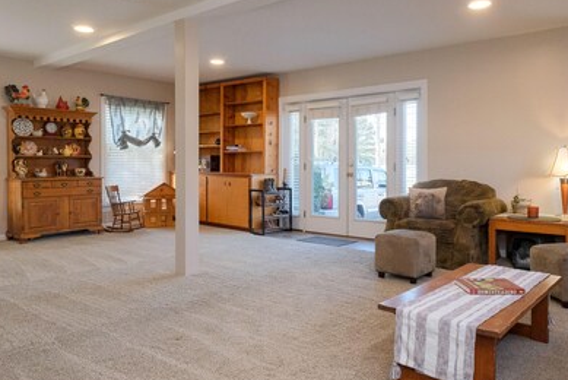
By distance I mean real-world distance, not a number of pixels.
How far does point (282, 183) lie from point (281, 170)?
219 mm

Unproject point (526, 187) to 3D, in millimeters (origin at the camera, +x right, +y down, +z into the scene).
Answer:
(2764, -27, 5098)

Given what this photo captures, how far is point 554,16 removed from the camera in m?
4.43

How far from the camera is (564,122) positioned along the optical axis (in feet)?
15.8

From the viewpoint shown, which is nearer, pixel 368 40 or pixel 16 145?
pixel 368 40

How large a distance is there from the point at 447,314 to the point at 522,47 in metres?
4.13

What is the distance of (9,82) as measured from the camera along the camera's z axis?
683 centimetres

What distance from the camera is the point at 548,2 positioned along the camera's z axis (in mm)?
4016

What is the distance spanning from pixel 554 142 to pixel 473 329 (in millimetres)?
3765

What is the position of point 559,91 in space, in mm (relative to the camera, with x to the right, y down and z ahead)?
(3005, -1073, 4814)

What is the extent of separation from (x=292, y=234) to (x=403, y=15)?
3.81 meters

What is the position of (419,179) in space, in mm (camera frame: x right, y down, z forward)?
(1806, -149, 6016)

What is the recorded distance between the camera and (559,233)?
415 centimetres

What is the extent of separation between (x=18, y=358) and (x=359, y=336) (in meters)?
1.97

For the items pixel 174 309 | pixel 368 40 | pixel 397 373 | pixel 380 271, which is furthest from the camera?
pixel 368 40

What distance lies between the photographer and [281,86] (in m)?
7.67

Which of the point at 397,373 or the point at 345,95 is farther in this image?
the point at 345,95

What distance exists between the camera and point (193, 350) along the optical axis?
2788mm

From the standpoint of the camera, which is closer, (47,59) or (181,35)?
(181,35)

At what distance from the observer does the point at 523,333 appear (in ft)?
9.29

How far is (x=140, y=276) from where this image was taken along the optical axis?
4.53 metres

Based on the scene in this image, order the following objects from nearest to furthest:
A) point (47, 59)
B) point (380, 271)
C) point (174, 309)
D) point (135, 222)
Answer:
1. point (174, 309)
2. point (380, 271)
3. point (47, 59)
4. point (135, 222)

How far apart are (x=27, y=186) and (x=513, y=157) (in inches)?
247
